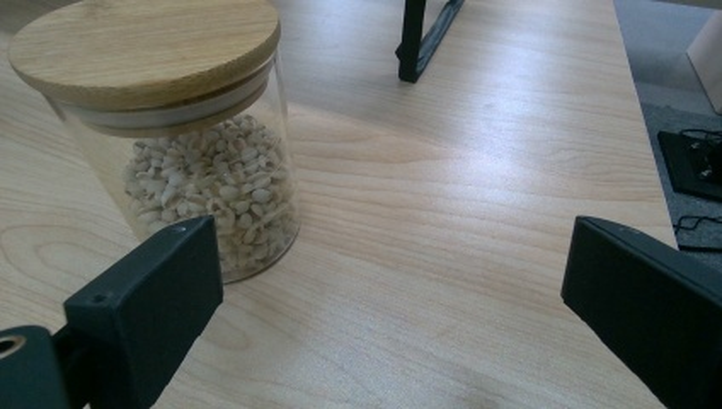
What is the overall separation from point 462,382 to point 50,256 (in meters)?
0.171

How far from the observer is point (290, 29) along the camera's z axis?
1.009ft

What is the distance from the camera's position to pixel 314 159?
0.196 meters

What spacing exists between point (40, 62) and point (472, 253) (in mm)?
149

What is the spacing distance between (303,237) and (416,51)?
149 millimetres

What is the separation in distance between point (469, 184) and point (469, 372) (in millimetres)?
88

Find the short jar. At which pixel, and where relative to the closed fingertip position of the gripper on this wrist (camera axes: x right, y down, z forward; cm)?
[171, 135], offset (-5.8, -2.5, -1.6)

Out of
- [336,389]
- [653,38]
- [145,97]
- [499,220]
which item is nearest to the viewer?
[145,97]

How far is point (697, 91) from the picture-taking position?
1.466 meters

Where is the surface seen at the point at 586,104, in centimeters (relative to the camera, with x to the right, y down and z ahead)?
(14.2, -6.2, 23.1)

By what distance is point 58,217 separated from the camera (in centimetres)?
16.8

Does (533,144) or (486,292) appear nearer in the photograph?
(486,292)

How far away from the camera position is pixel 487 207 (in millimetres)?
171

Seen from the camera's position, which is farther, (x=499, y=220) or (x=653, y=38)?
(x=653, y=38)

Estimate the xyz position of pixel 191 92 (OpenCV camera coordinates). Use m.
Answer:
(-0.040, -0.026, 0.087)

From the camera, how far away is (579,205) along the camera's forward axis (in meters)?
0.174

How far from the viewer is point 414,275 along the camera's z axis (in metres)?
0.146

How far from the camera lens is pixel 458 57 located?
277 mm
